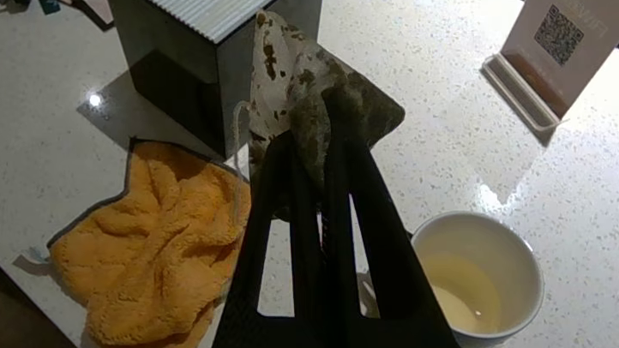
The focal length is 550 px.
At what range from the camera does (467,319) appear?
44.1 cm

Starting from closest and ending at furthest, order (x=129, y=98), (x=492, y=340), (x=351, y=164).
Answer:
(x=351, y=164) < (x=492, y=340) < (x=129, y=98)

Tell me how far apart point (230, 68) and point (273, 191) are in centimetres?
33.6

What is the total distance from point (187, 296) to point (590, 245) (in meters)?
0.354

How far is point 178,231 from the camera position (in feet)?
1.533

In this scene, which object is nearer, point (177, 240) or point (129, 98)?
point (177, 240)

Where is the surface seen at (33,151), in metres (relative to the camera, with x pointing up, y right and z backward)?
(0.022, -0.273, -0.521)

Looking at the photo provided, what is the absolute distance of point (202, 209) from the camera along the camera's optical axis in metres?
0.486

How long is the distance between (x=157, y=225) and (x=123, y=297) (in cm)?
7.5

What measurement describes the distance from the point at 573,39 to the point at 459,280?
0.825 ft

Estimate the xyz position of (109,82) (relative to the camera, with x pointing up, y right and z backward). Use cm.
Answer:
(9.8, -21.6, -57.4)

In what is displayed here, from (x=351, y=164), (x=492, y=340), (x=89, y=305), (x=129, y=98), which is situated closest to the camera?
(x=351, y=164)

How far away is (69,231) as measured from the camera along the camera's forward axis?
458 millimetres

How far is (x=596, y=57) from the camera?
1.641ft

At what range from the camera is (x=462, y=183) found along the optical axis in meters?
0.532

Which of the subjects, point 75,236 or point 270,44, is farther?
point 75,236

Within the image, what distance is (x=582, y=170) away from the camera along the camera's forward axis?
546mm

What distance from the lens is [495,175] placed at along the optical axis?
53.8cm

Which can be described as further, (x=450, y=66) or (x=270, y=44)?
(x=450, y=66)

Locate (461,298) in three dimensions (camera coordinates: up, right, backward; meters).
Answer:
(-0.100, 0.121, -0.451)

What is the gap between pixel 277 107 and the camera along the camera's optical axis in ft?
0.394

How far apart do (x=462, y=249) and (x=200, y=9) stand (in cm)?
27.2

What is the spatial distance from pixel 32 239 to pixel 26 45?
9.50 inches
